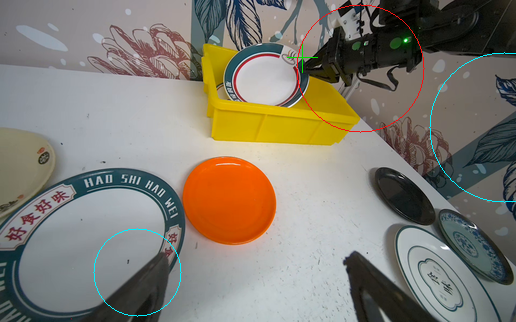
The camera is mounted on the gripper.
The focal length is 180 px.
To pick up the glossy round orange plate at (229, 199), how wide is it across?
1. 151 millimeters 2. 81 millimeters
1
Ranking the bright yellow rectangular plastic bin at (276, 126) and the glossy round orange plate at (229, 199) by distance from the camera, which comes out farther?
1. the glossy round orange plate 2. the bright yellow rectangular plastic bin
2
